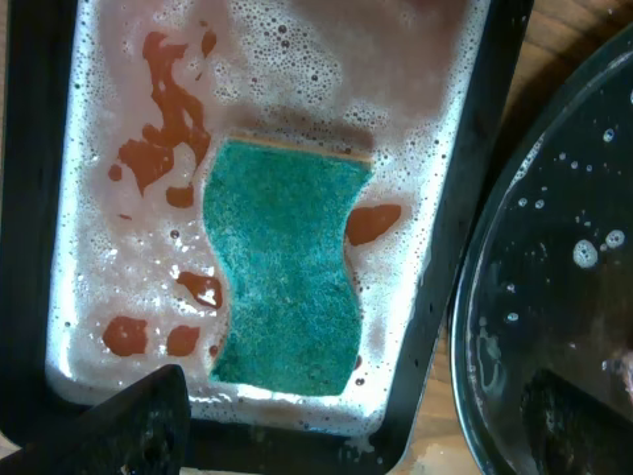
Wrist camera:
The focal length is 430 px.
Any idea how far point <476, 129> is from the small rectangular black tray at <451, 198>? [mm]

About 35 millimetres.

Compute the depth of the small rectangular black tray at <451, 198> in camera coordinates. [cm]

About 20.9 centimetres.

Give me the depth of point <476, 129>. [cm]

About 19.8 centimetres.

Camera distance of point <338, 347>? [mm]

About 210 millimetres.

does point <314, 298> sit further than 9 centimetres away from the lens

Yes.

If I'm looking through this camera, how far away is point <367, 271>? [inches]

About 8.7 inches.

